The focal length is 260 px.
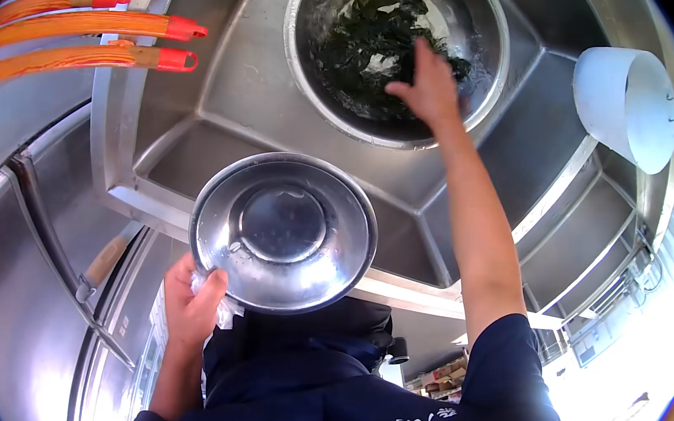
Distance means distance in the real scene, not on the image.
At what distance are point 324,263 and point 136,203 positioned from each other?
0.957ft

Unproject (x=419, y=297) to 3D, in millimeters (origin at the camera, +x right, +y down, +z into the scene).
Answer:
(166, 172, 469)

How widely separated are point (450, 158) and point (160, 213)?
431 mm

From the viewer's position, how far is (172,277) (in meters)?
0.222

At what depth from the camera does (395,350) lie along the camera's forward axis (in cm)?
215.2

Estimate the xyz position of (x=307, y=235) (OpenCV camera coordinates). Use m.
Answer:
(-0.035, 0.029, 0.300)

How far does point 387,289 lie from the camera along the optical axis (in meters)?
0.450

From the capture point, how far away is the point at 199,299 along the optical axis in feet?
0.722

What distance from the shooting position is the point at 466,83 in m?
0.412

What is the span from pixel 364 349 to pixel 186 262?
378mm

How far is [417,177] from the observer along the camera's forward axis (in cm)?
65.5

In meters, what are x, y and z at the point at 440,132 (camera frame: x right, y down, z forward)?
(0.155, -0.116, 0.348)

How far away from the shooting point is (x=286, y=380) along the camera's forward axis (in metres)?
0.273

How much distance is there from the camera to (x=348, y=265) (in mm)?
279

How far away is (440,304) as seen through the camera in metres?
0.483
